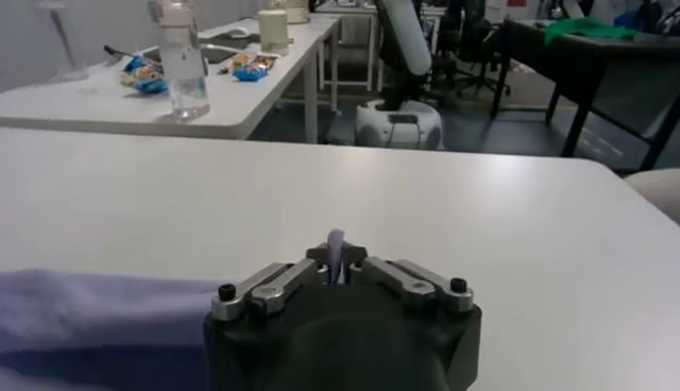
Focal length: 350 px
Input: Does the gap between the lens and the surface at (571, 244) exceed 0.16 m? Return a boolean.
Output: True
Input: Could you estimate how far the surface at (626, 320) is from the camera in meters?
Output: ~0.29 m.
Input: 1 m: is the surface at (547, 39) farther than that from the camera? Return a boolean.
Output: True
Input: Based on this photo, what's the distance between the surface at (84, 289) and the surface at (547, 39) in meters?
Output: ~2.49 m.
